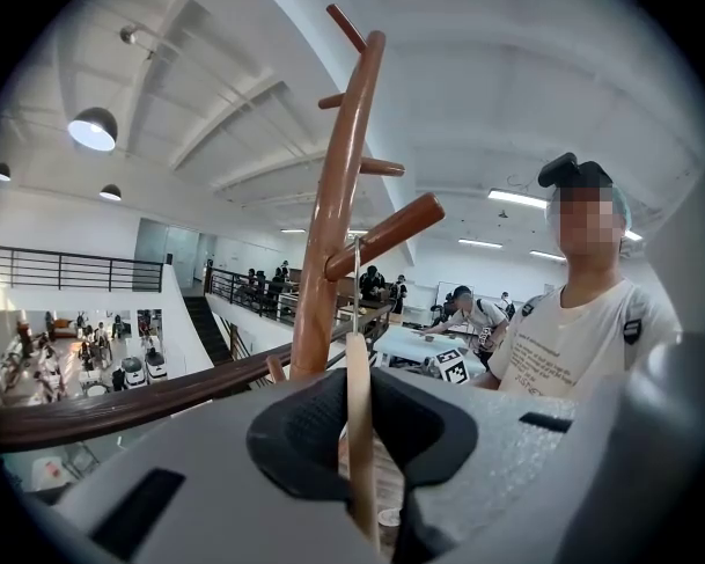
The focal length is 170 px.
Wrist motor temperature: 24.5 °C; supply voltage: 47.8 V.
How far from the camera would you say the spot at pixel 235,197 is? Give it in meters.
5.2 m
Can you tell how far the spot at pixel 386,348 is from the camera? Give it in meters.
1.7 m
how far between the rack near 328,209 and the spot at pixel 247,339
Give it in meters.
6.4 m
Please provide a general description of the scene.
The photo shows a bright, white-walled indoor space, viewed from an upper level with dark railings overlooking a busy lower floor. A brown wooden stand with pegs rises in the foreground, and a person in a light printed T-shirt and dark headgear stands to the right. Several other people are working in the background.
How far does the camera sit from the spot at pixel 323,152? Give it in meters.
2.9 m
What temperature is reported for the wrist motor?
24.5 °C
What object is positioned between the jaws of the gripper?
A wooden hanger with a metal hook
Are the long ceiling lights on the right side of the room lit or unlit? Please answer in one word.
Lit
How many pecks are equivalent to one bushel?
One bushel is equivalent to four pecks.
